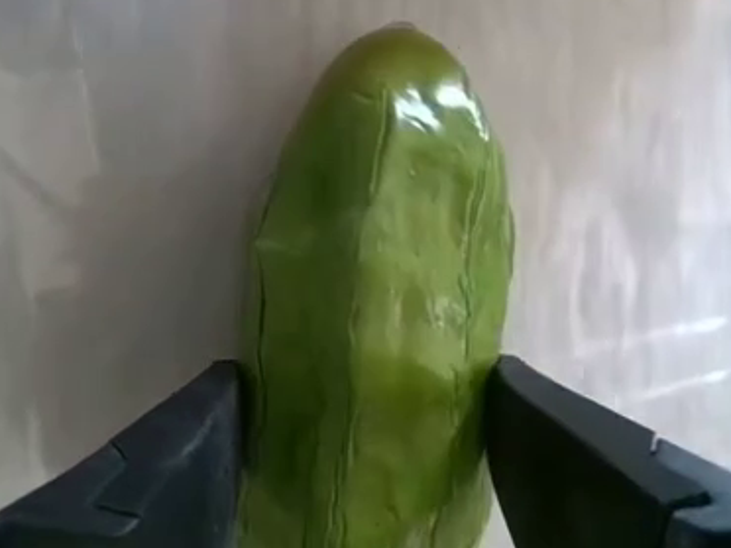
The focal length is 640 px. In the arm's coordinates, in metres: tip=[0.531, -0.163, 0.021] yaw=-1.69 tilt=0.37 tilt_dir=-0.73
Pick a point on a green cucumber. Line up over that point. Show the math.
Green cucumber: at (372, 277)
Going straight down, the gripper lands at: (372, 387)
Gap right in the picture: about -0.006 m
Gap up in the picture: about 0.020 m
Picture right, in the arm's axes = (cos(yaw), sin(yaw)) = (cos(-1.69), sin(-1.69)) = (-0.119, -0.993)
Picture up, in the arm's axes = (-sin(yaw), cos(yaw)) = (0.993, -0.119)
Move = gap right * picture right + gap up * picture up = -0.006 * (-0.119, -0.993) + 0.020 * (0.993, -0.119) = (0.021, 0.004) m
Target = tip + move = (0.531, -0.163) + (0.021, 0.004) = (0.552, -0.159) m
Length of the move = sqrt(0.021^2 + 0.004^2) = 0.021 m
Already lined up (within 0.02 m)? 0.021 >= 0.02, so no
